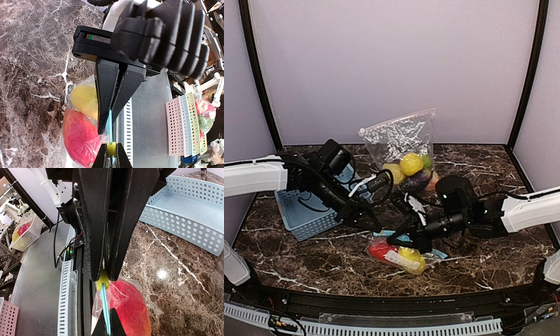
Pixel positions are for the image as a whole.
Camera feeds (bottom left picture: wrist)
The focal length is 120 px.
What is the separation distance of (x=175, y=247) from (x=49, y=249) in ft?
1.651

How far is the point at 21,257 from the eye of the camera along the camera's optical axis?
0.637 metres

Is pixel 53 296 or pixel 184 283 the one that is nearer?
pixel 184 283

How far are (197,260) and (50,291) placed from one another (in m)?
0.430

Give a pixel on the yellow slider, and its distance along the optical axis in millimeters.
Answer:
(102,282), 76 millimeters

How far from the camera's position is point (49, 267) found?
426mm

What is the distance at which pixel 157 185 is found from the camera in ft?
0.289

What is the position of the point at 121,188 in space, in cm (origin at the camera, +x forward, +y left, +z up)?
(6.5, -0.8, 3.9)

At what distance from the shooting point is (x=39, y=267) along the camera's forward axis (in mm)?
462

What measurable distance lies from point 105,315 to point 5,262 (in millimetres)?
3649

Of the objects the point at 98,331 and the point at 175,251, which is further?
the point at 175,251

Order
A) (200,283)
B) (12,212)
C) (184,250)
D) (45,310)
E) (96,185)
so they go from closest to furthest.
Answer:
1. (96,185)
2. (200,283)
3. (184,250)
4. (45,310)
5. (12,212)

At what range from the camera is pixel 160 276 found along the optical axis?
241 mm

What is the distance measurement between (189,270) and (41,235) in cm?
75.3

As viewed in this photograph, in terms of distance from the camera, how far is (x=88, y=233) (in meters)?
0.062

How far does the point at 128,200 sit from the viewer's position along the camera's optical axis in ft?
0.199

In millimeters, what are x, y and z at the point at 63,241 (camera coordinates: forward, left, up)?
(493, 197, 44)

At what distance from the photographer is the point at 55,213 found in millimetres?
624
